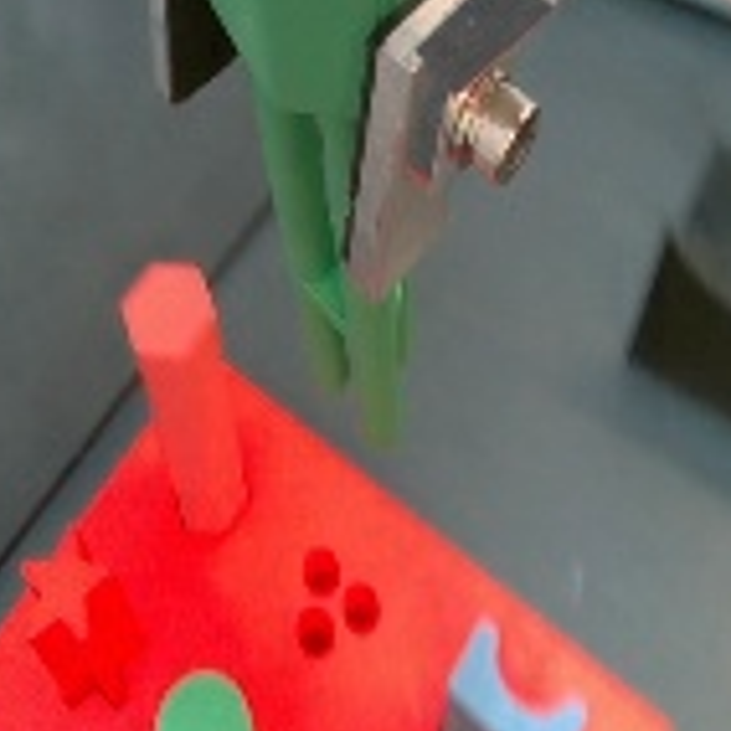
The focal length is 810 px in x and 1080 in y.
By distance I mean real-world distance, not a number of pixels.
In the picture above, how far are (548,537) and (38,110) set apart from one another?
306mm

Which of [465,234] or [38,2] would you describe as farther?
[465,234]

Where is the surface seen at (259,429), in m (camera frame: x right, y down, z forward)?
(-0.049, 0.022, 0.374)

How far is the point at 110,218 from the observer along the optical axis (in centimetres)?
43.0

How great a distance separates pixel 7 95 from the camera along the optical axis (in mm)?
394

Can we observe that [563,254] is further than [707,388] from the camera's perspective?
Yes

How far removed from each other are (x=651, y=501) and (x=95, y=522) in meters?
0.265

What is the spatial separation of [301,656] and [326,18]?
244 millimetres

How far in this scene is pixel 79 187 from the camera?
41.8 cm

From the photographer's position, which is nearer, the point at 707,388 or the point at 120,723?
the point at 120,723

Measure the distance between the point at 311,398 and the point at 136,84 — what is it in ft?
0.544

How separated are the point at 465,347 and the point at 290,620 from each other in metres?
0.172

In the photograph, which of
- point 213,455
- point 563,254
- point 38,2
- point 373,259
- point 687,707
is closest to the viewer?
point 373,259

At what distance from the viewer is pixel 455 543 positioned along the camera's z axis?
0.405 m

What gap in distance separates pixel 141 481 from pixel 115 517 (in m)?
0.017

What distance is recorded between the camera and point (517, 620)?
0.337 m

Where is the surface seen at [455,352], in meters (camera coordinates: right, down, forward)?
(0.048, -0.006, 0.455)

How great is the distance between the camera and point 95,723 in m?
0.314

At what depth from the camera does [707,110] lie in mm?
537

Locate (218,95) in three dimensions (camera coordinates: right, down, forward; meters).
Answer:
(-0.088, -0.122, 0.472)

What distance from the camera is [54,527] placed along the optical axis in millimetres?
404

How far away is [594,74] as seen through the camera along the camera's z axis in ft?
1.813

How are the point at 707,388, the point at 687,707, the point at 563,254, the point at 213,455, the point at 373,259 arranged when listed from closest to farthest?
the point at 373,259 < the point at 213,455 < the point at 687,707 < the point at 707,388 < the point at 563,254
